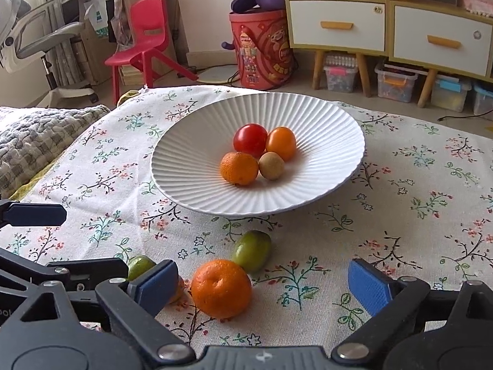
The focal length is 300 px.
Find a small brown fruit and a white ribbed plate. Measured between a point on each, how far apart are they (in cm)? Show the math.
Small brown fruit: pixel (270, 164), depth ≈ 28.5 cm
White ribbed plate: pixel (187, 157), depth ≈ 30.7 cm
Difference across the image ≈ 8.6 cm
Depth difference = 30.7 − 28.5 = 2.2 cm
Straight-line distance = √(difference across the image² + depth difference²) = √(8.6² + 2.2²) = 8.9 cm
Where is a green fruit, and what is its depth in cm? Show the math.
Pixel: (252, 249)
Opposite edges: (240, 239), (266, 261)
Span in the image = √((266 − 240)² + (261 − 239)²) = 34 px
Physical span ≈ 2.5 cm
Depth = focal length × physical span / span in the image = 300 × 2.5 / 34 = 22.1 cm
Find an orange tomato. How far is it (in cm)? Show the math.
Pixel: (282, 142)
Opposite edges: (268, 134), (296, 149)
Span in the image = √((296 − 268)² + (149 − 134)²) = 32 px
Physical span ≈ 3.2 cm
Depth = focal length × physical span / span in the image = 300 × 3.2 / 32 = 30.0 cm
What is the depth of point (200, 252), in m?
0.246
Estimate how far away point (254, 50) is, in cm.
116.0
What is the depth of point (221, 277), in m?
0.188
